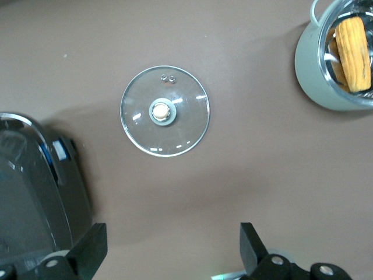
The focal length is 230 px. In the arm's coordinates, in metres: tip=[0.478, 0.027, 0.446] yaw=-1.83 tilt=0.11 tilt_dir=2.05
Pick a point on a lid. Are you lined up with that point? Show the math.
Lid: pixel (165, 111)
Spot straight below the gripper: (198, 138)
Gap right in the image ≈ -0.075 m
Gap up in the image ≈ 0.075 m
Image right, in the arm's axes = (cos(yaw), sin(yaw)) = (cos(-1.83), sin(-1.83)) = (-0.256, -0.967)
Image up, in the arm's axes = (-sin(yaw), cos(yaw)) = (0.967, -0.256)
Move = gap right · image right + gap up · image up = -0.075 · (-0.256, -0.967) + 0.075 · (0.967, -0.256) = (0.092, 0.053) m
New position = tip + move = (0.478, 0.027) + (0.092, 0.053) = (0.570, 0.080) m
Length of the move = √(0.092² + 0.053²) = 0.106 m
Lined up (within 0.02 m)? 0.106 ≥ 0.02, so no
